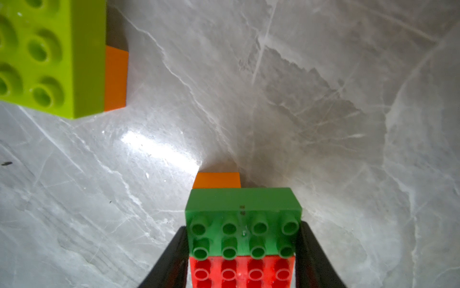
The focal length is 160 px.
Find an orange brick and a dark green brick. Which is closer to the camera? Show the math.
Orange brick: pixel (216, 180), depth ~ 11.3 cm
Dark green brick: pixel (238, 204), depth ~ 8.8 cm
Compare the depths: 8.8 < 11.3
Answer: dark green brick
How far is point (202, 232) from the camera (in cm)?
8.5
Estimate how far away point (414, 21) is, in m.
0.092
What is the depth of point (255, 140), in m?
0.114
